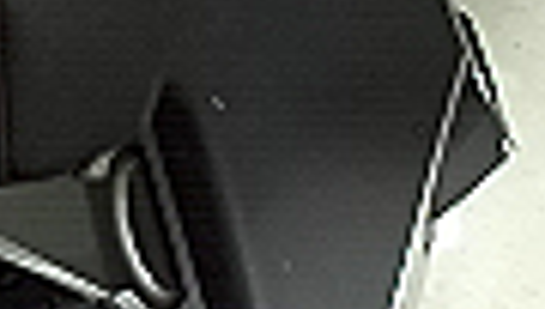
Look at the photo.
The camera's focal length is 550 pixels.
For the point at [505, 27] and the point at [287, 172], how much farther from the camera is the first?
24.6 cm.
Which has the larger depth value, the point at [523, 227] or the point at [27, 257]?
The point at [523, 227].
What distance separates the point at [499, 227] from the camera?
65.5 cm.
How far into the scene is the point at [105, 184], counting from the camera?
34.9 cm.
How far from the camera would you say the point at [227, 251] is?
40.1 cm.
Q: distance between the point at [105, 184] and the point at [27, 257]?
7.1 cm.
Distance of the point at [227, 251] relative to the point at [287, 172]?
7.3 cm.
